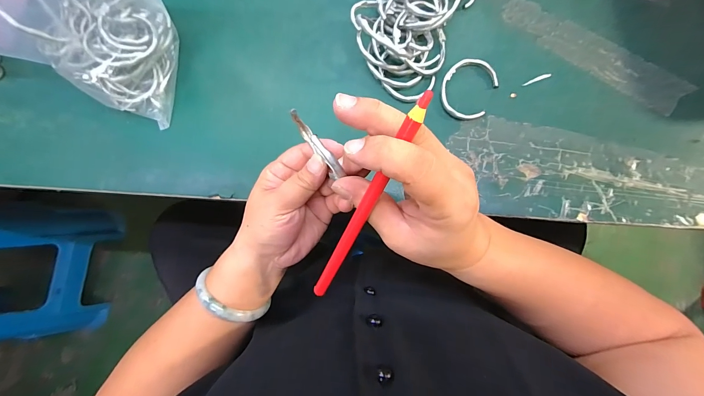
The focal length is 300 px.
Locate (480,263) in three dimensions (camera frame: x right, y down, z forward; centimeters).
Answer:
(9.1, 4.6, 21.1)

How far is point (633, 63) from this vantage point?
1.023 feet

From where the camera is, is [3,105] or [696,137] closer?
[696,137]

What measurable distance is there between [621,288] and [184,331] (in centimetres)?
36.3

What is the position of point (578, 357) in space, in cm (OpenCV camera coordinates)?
(19.0, 13.4, 25.1)

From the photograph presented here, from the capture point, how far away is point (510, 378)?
180 millimetres

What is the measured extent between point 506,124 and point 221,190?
0.32 m

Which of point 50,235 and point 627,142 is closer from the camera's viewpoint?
point 627,142

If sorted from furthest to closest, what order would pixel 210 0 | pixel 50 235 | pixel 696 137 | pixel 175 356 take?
pixel 50 235, pixel 210 0, pixel 696 137, pixel 175 356

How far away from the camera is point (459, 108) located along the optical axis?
318 millimetres

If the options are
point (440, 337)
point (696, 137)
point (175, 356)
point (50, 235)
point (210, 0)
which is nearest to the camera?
point (440, 337)

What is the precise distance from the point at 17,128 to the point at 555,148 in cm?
61.3

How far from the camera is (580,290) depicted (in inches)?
9.26

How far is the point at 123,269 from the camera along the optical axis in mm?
1103

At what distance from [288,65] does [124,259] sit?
114.4cm

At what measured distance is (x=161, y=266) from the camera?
0.48 m

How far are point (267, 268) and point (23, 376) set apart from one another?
1.48 meters

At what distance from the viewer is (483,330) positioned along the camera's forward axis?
0.21 meters

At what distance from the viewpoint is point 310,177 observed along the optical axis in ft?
0.78

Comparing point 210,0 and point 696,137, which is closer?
point 696,137

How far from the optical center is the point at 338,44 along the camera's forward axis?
0.34m

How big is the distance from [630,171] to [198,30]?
0.49 m

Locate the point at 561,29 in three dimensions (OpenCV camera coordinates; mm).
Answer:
(227, -182, 325)
